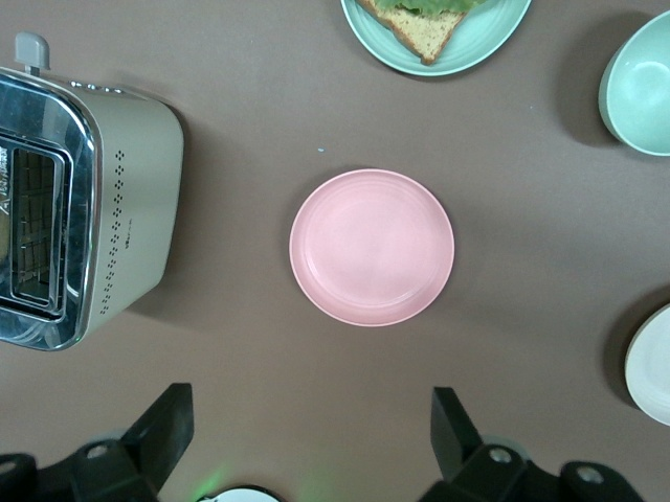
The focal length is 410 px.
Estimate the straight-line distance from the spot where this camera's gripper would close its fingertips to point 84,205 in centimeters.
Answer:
29.1

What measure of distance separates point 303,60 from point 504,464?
1.497 ft

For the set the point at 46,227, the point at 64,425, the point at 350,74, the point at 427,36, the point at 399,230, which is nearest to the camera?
the point at 46,227

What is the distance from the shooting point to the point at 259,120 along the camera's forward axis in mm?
481

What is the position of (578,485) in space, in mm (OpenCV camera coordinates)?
(56, 54, 93)

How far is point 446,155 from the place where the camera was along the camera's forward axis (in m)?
0.475

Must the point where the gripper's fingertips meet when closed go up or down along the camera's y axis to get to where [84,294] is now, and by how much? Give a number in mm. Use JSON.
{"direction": "up", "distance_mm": 26}

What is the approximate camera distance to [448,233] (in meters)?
0.491

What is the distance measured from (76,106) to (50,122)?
2.4 centimetres

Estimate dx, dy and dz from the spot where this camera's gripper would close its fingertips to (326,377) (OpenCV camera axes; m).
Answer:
(-0.007, 0.111, 0.414)

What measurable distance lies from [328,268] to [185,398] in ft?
1.247

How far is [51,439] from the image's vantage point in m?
0.654

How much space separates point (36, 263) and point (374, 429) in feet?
1.554

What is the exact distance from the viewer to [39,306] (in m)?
0.380

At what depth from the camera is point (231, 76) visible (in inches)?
18.45

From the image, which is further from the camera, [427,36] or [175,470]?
[175,470]

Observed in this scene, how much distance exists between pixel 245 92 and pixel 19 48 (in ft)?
0.686

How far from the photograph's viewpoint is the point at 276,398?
0.595m

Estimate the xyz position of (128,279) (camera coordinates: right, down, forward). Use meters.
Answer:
(-0.227, 0.026, 0.437)

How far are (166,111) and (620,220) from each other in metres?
0.544

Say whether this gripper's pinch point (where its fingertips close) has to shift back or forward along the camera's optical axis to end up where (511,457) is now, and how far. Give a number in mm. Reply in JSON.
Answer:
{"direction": "back", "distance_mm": 60}

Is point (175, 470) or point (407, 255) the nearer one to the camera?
point (407, 255)

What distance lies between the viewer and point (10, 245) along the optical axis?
36.4 centimetres

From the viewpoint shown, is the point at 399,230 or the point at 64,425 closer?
the point at 399,230

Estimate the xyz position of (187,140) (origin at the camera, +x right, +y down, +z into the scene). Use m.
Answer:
(-0.184, -0.141, 0.495)

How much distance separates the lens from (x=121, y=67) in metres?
0.475

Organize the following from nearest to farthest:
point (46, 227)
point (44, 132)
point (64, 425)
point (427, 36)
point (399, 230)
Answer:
1. point (44, 132)
2. point (46, 227)
3. point (427, 36)
4. point (399, 230)
5. point (64, 425)
